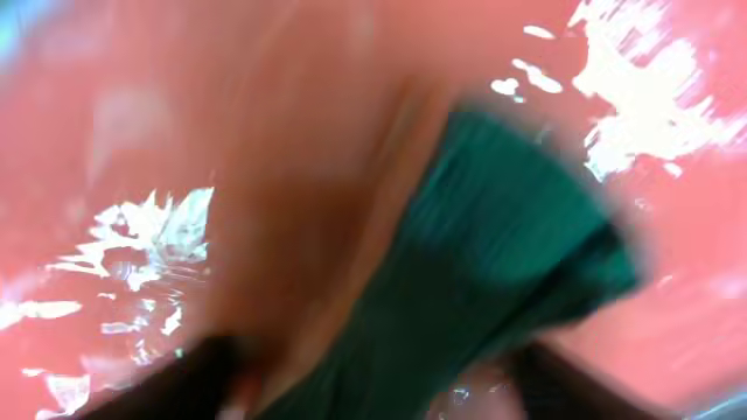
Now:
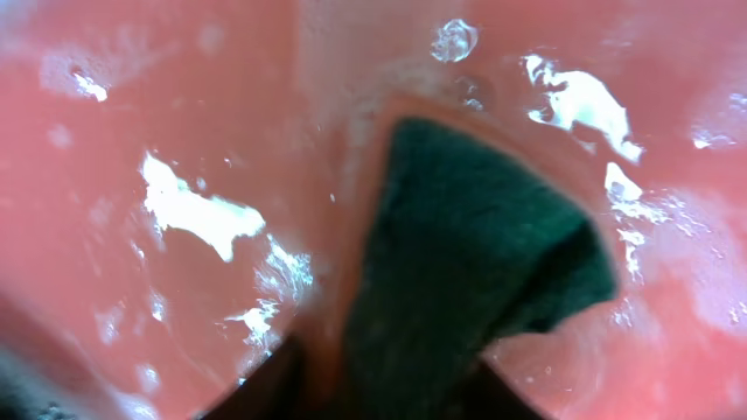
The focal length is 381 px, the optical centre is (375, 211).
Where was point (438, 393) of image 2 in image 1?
on the gripper
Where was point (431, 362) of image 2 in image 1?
moved
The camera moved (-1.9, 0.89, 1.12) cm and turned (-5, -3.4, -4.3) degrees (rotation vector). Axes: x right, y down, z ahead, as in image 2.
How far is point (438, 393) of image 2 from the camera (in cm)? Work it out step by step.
Same point in image 1: it moves with the camera, so can't triangulate
Depth: about 7.1 cm
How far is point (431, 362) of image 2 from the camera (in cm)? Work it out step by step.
Same point in image 1: it moved, so can't triangulate
Depth: about 7.4 cm
